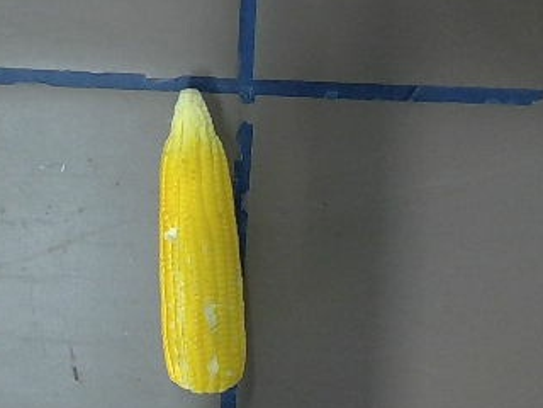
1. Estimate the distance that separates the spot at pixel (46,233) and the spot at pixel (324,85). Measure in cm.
19.9 cm.
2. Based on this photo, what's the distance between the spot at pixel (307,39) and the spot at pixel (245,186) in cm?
9.9 cm.
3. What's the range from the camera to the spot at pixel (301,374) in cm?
53.1 cm.
